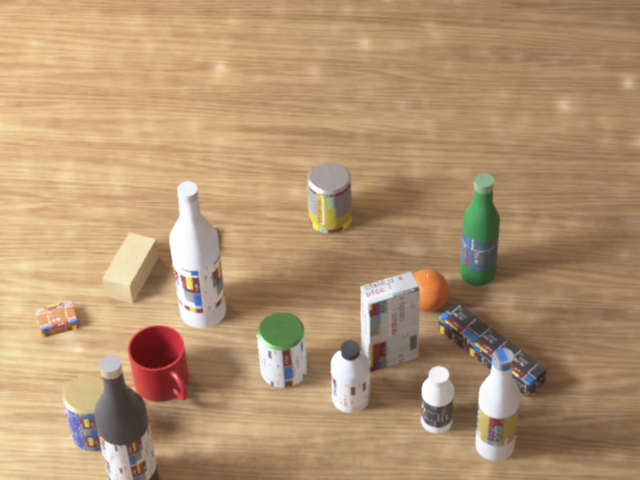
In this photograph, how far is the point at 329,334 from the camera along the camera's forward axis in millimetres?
2755

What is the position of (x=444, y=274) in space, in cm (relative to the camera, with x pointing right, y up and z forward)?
(21.0, -5.8, 283.0)

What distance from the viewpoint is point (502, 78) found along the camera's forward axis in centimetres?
313.2

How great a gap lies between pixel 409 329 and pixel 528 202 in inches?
16.21

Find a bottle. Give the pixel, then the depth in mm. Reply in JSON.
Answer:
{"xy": [350, 378], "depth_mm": 2583}

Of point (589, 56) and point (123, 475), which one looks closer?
point (123, 475)

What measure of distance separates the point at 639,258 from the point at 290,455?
70.2 cm

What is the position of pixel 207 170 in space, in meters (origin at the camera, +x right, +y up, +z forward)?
(-0.201, 0.124, 3.001)

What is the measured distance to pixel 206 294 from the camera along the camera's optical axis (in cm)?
270.7

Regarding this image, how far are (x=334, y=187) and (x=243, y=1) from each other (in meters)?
0.63

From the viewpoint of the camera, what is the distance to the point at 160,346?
8.883ft

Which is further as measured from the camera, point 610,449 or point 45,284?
point 45,284

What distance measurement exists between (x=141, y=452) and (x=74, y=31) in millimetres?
1075

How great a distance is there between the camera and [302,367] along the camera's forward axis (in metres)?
2.67

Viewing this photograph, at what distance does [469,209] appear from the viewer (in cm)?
270.7

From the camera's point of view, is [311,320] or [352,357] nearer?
[352,357]

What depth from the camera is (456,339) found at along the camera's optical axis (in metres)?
2.73

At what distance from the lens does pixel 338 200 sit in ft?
9.28
